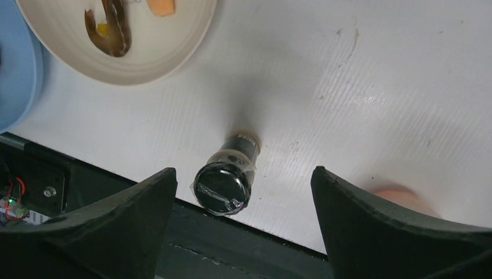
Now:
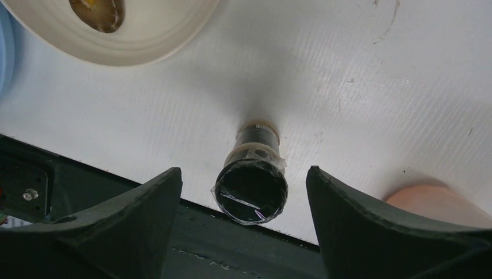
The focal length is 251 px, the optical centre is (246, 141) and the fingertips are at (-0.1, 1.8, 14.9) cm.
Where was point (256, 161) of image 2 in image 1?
[225, 164]
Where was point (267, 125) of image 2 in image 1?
[248, 135]
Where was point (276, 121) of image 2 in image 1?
[258, 132]
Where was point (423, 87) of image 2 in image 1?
[384, 104]
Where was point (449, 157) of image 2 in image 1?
[411, 166]
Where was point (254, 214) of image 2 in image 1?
[224, 207]
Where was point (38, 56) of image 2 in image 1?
[60, 76]
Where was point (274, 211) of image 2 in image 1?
[240, 205]
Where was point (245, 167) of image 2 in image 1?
[215, 168]
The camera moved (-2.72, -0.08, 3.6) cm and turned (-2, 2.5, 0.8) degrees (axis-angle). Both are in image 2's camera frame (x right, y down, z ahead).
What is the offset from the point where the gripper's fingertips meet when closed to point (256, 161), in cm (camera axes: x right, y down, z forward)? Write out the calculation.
Match in image 1: (225, 164)
Lens distortion: small
With the camera's turn undone = (225, 164) rotated by (2, -2.5, -0.8) degrees = (214, 156)
Parallax in x = 214 - 256 = -42 px
Pixels from centre = 214 - 246 = -32 px
Depth = (focal length * move right - pixels from centre * move ahead) / parallax = (251 * (-2.72) - (-32) * 3.6) / (-42) = (-682.72 - (-115.2)) / (-42) = -567.52 / (-42) = 13.5 cm
Right of the camera = (x - centre x) * depth / focal length = (256 - 246) * 13.5 / 251 = 0.5 cm
Down from the camera = (y - centre y) * depth / focal length = (161 - 141) * 13.5 / 251 = 1.1 cm
From the fingertips = (right, down, depth) - fingertips = (0.5, 1.1, 13.5) - (-0.1, 1.8, 14.9) = (0.6, -0.7, -1.4) cm
Between the fingers? maybe
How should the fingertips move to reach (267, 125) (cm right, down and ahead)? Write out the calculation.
Match in image 1: (248, 135)
Lens distortion: small
With the camera's turn undone = (248, 135) rotated by (2, -2.5, -0.8) degrees = (237, 126)
Parallax in x = 237 - 267 = -30 px
Pixels from centre = 237 - 246 = -9 px
Depth = (focal length * move right - pixels from centre * move ahead) / parallax = (251 * (-2.72) - (-9) * 3.6) / (-30) = (-682.72 - (-32.4)) / (-30) = -650.32 / (-30) = 21.7 cm
Right of the camera = (x - centre x) * depth / focal length = (267 - 246) * 21.7 / 251 = 1.8 cm
Down from the camera = (y - centre y) * depth / focal length = (125 - 141) * 21.7 / 251 = -1.4 cm
From the fingertips = (right, down, depth) - fingertips = (1.8, -1.4, 21.7) - (-0.1, 1.8, 14.9) = (1.9, -3.2, 6.8) cm
Between the fingers? no
